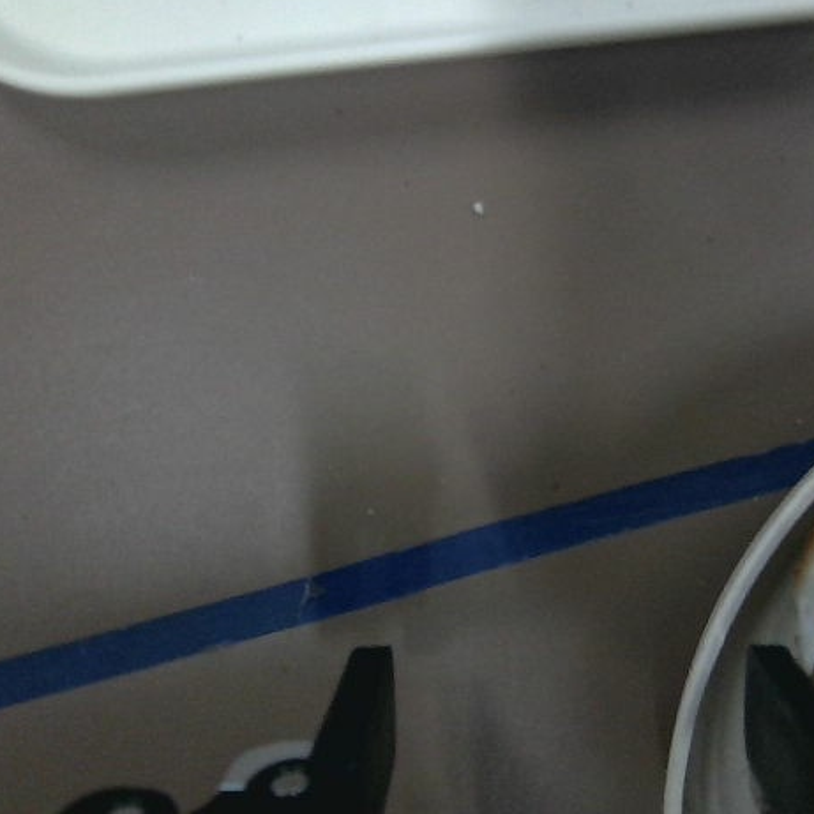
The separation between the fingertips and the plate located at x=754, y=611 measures 4.4 centimetres.
